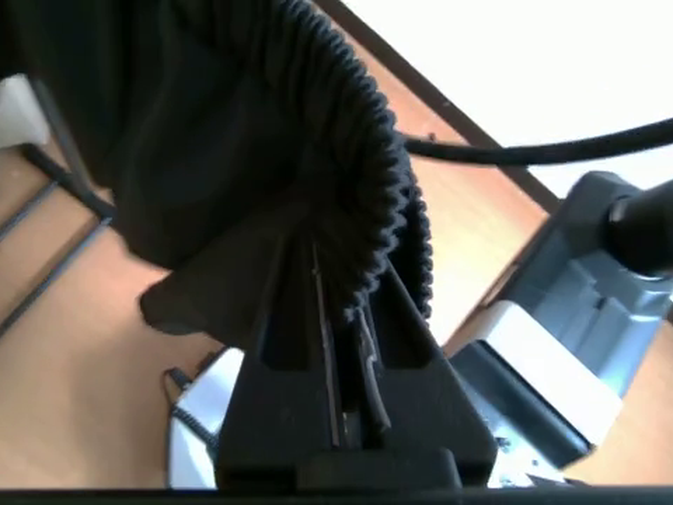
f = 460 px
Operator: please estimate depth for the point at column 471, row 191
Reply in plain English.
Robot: The point at column 471, row 191 is at a depth of 162.7 centimeters.
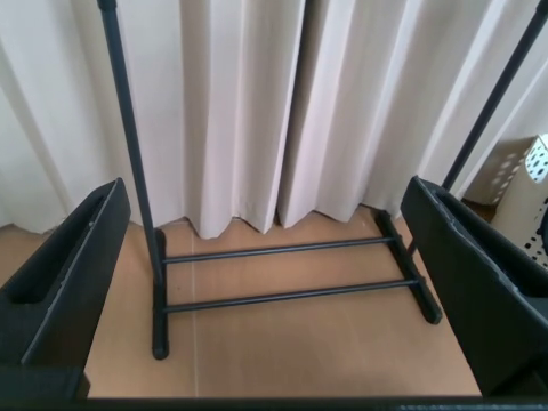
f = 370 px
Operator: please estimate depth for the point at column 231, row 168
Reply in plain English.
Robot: The point at column 231, row 168 is at a depth of 109.4 centimeters.
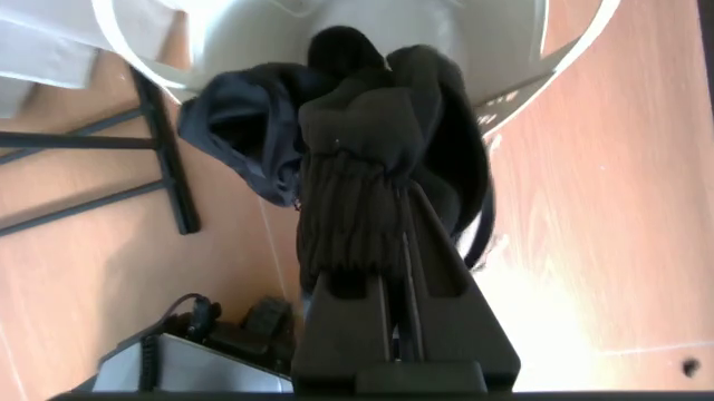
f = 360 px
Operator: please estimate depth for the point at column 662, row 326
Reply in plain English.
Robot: The point at column 662, row 326 is at a depth of 65.6 centimeters.
